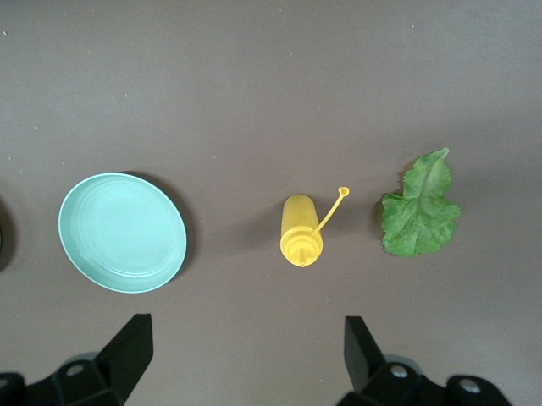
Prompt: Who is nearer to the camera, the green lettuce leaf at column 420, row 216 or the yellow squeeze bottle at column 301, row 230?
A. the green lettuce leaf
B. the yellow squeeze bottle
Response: B

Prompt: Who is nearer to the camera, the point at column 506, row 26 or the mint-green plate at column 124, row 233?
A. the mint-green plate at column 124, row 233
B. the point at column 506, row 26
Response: B

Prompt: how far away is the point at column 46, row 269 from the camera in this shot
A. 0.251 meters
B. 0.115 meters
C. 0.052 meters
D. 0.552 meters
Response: D

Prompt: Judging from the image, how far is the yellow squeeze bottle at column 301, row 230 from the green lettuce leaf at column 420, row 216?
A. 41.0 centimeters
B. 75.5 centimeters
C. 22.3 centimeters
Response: C

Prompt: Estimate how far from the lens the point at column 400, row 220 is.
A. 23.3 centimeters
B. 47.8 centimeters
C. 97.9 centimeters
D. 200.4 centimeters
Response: B

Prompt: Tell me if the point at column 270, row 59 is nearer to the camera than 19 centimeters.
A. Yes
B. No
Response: B

